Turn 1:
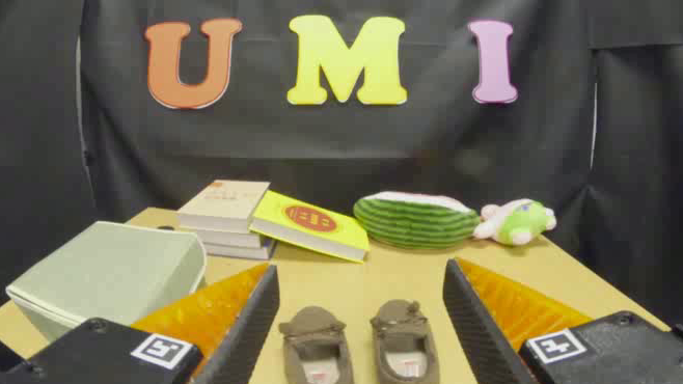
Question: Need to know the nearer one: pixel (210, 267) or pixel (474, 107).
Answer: The nearer one is pixel (210, 267).

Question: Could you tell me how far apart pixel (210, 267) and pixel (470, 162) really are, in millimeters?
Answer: It comes to 875 mm.

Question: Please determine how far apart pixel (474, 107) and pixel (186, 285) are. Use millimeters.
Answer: It's about 998 mm.

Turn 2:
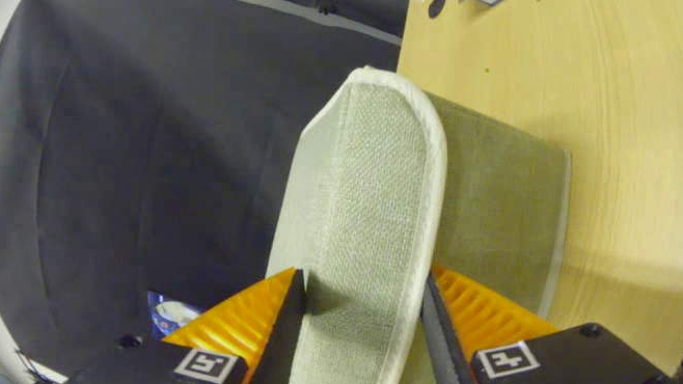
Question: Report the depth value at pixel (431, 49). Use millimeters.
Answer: Somewhere near 515 mm.

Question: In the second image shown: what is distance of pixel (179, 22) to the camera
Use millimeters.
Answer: It's roughly 822 mm from the lens.

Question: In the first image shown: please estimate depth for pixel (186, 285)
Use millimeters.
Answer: 455 mm from the camera.

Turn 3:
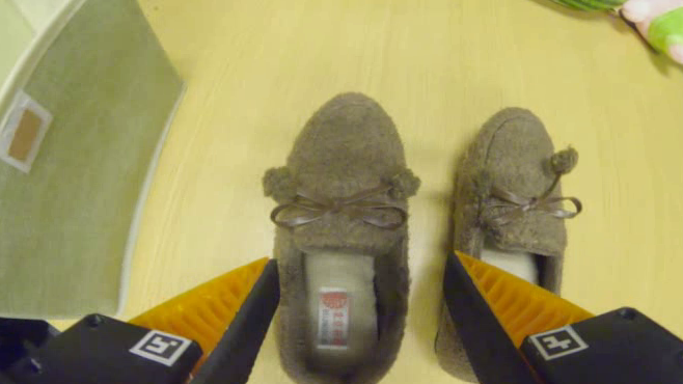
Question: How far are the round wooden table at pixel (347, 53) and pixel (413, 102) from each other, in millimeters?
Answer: 94 mm

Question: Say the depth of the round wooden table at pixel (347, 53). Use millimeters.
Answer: Looks like 327 mm.

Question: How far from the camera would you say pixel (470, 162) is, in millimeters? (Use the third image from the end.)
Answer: About 1088 mm from the camera.

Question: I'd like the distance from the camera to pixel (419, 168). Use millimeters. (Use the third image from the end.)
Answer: Approximately 1088 mm.

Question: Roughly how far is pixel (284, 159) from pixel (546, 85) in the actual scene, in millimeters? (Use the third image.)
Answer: roughly 306 mm

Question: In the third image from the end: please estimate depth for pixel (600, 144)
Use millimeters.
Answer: Around 983 mm.

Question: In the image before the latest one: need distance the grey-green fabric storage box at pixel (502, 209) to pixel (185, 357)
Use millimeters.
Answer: Roughly 179 mm.

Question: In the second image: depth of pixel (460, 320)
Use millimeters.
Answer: It's roughly 102 mm from the lens.

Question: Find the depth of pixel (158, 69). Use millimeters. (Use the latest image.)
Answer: The camera is 247 mm from pixel (158, 69).

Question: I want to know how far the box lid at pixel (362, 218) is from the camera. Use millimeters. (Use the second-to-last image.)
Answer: I'd say 143 mm.

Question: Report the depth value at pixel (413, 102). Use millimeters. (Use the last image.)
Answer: 311 mm, roughly.

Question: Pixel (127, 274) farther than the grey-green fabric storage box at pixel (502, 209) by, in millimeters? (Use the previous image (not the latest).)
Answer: 773 mm behind.

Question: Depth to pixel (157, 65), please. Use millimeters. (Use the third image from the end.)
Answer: About 956 mm.

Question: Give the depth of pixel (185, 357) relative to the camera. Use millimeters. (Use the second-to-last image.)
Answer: Roughly 73 mm from the viewpoint.

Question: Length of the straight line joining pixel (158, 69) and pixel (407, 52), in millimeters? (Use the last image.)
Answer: Best guess: 253 mm.

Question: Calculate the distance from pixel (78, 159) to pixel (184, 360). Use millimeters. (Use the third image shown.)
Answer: Around 185 mm.

